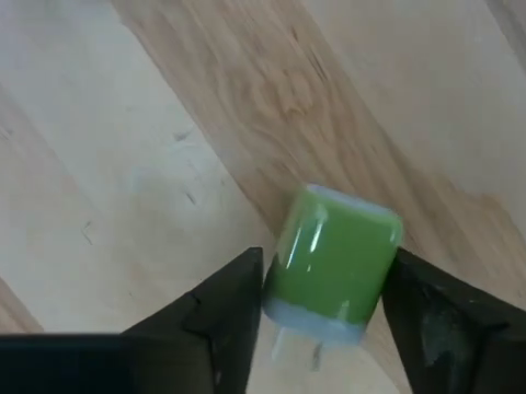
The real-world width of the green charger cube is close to 2.8 cm.
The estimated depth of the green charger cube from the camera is 8.9 cm.
